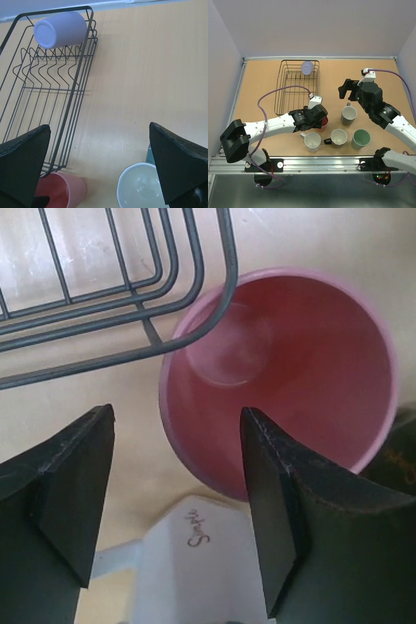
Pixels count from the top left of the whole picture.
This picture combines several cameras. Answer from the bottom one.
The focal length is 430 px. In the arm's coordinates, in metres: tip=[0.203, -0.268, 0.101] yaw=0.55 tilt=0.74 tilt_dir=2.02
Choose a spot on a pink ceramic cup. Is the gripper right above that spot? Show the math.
Pink ceramic cup: at (288, 374)
Going straight down, the gripper lands at: (176, 415)
Error right in the picture ≈ 0.059 m
Error up in the picture ≈ 0.004 m
Picture right, in the arm's axes = (cos(yaw), sin(yaw)) = (cos(0.55), sin(0.55)) = (0.853, 0.523)
Picture up, in the arm's axes = (-sin(yaw), cos(yaw)) = (-0.523, 0.853)
Move = error right × picture right + error up × picture up = 0.059 × (0.853, 0.523) + 0.004 × (-0.523, 0.853) = (0.048, 0.034) m
Goal = tip + move = (0.203, -0.268) + (0.048, 0.034) = (0.251, -0.234) m
Length of the move = √(0.048² + 0.034²) = 0.059 m
Lined up (within 0.02 m)? 0.059 ≥ 0.02, so no
